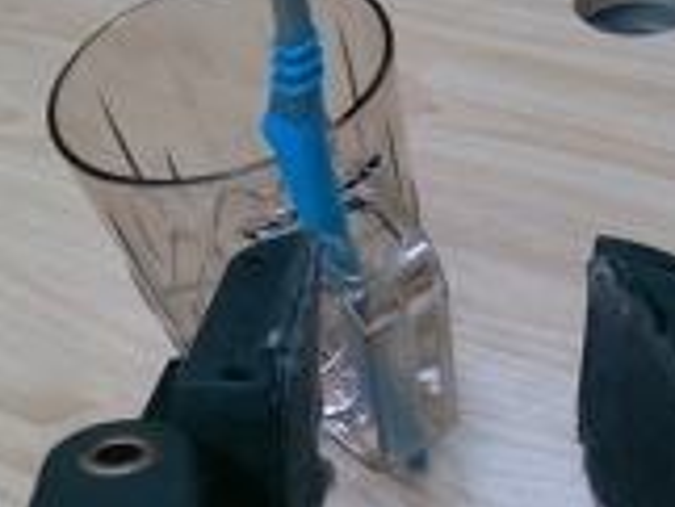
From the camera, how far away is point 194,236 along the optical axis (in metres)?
0.185

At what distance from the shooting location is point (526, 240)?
0.285 metres

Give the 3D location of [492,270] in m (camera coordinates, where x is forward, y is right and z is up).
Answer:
(0.278, 0.048, -0.005)

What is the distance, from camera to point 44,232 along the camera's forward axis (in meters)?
0.332

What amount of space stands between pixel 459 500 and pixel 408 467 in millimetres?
16

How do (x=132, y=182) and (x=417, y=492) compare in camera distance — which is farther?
(x=417, y=492)

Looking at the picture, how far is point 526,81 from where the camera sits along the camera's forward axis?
339mm

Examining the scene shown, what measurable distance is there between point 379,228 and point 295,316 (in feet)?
0.333

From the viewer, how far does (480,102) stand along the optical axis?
33.5 centimetres

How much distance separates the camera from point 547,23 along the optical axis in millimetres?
361

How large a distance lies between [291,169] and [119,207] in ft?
0.143

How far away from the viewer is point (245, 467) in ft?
0.250

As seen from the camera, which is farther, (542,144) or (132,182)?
(542,144)

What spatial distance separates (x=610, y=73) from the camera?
33.2 cm

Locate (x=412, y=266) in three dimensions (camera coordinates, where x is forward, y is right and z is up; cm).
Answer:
(18.0, 1.5, -0.3)

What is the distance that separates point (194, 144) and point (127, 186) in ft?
0.238

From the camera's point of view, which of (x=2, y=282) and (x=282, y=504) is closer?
(x=282, y=504)
